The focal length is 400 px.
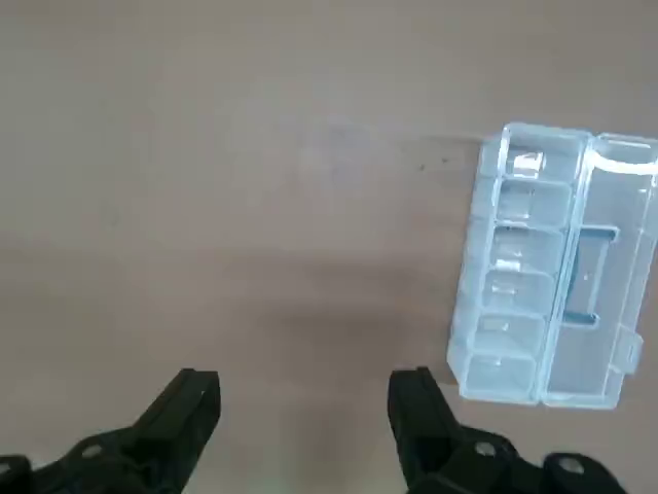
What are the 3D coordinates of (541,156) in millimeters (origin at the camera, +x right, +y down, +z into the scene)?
(299, -135, 566)

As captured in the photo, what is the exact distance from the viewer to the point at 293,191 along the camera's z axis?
0.58m

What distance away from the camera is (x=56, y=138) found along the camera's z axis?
1.867 feet

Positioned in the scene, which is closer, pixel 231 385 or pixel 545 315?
pixel 545 315

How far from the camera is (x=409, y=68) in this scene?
551 mm

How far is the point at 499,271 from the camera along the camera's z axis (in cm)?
56.9

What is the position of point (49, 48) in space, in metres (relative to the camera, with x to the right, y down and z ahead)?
(-0.393, -0.282, 0.549)

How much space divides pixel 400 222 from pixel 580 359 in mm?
330

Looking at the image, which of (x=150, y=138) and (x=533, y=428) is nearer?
(x=150, y=138)

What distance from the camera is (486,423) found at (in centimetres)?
63.9

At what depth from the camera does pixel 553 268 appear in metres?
0.52

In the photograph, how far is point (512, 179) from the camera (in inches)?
21.80

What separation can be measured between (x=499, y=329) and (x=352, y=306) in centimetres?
22.3

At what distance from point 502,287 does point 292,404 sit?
370mm

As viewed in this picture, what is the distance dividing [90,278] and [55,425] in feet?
0.85

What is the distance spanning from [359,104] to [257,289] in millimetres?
308

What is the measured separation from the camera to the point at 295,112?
0.56 m

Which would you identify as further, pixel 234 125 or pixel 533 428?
pixel 533 428

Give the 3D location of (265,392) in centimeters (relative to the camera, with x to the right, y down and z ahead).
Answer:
(-10.5, 22.4, 62.9)

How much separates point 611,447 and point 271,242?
641 millimetres

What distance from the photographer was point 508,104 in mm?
558
